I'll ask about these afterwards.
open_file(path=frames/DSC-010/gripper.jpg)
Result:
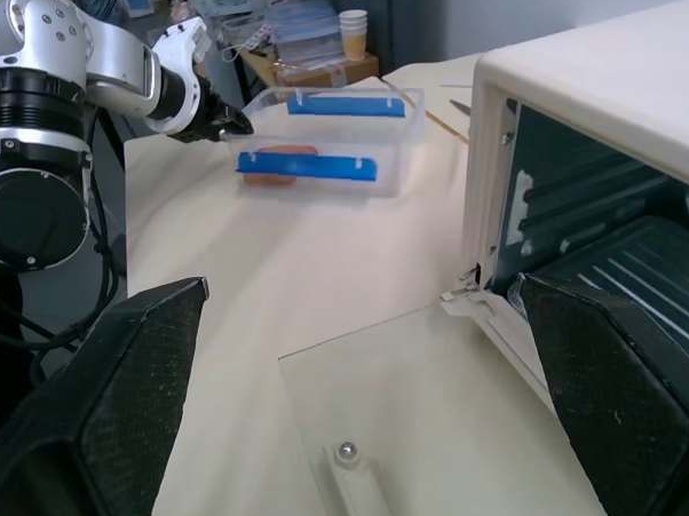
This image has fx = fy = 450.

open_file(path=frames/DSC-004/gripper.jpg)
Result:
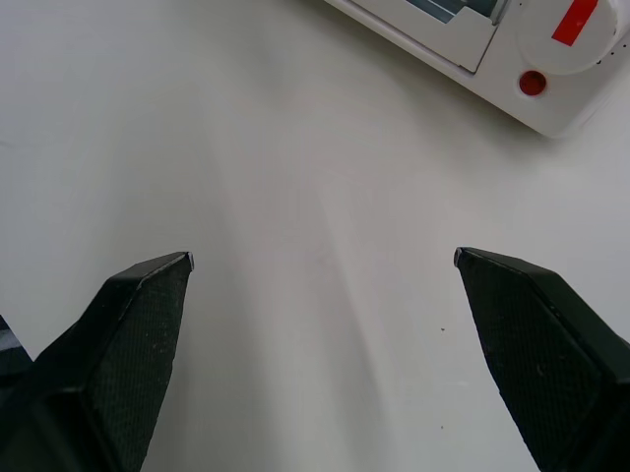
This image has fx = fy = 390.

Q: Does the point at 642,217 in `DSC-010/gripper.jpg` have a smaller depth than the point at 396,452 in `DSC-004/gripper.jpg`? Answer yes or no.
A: no
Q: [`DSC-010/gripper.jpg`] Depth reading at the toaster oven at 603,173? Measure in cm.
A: 28.4 cm
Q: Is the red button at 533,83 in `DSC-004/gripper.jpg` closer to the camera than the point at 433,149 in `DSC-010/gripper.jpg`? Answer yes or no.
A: yes
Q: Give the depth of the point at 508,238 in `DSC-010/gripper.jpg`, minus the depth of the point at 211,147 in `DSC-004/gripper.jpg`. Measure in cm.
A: 7.0 cm
